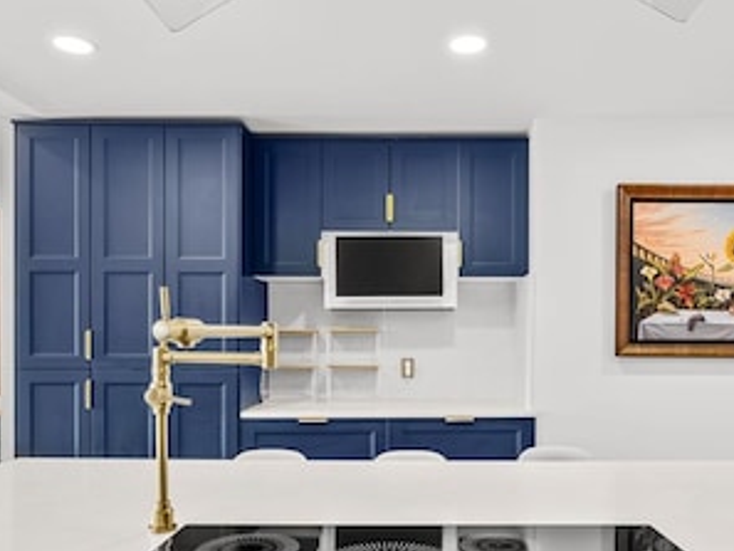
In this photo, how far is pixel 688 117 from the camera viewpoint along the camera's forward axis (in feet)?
12.5

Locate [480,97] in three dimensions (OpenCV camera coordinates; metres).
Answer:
(0.55, -0.83, 3.59)

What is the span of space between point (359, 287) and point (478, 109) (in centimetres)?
110

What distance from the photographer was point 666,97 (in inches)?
139

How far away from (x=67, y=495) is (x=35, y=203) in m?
2.78

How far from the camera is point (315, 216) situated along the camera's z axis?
4184 millimetres

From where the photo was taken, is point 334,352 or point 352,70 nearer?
point 352,70

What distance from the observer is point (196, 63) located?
324cm

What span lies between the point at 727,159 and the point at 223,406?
2900mm

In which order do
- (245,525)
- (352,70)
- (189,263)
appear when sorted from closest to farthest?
(245,525), (352,70), (189,263)

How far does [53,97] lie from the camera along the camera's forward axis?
3.69 metres

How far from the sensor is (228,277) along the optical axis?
12.8 feet

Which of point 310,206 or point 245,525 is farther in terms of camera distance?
point 310,206

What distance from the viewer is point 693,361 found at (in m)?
3.73

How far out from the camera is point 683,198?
3.77 m

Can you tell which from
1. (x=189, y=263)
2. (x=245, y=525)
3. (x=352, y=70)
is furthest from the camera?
(x=189, y=263)

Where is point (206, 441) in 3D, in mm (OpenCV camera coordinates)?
(-816, 862, 3806)

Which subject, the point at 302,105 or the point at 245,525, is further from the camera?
the point at 302,105

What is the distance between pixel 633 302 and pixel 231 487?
2.73 metres

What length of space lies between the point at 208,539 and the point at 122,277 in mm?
2931

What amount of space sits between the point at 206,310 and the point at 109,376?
0.61 meters

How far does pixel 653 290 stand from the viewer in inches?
148

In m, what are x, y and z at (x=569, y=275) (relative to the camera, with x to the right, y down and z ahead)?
(1.07, 0.01, 3.83)
